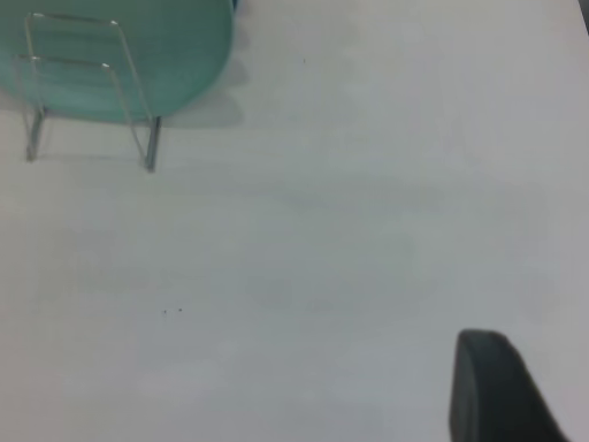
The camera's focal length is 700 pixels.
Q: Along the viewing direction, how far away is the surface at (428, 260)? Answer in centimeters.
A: Approx. 48.7 centimeters
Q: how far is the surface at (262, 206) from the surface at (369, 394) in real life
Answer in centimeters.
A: Approx. 14.9 centimeters
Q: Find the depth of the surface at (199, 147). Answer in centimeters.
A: Approx. 51.7 centimeters
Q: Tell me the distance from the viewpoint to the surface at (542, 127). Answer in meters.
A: Approx. 0.558 meters
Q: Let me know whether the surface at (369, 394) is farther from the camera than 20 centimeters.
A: Yes
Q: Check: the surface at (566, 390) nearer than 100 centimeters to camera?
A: Yes
